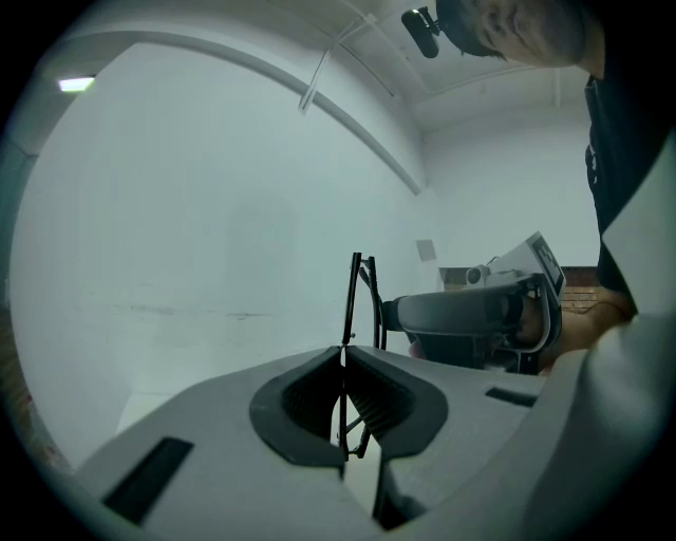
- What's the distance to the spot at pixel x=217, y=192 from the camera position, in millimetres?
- Approximately 404mm.
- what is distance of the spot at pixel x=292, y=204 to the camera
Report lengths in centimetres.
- Roughly 58.3cm from the viewpoint.
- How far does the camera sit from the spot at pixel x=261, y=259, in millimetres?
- Depth: 512mm.
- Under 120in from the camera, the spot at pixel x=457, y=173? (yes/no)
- Yes
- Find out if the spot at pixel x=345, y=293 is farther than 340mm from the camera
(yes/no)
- Yes
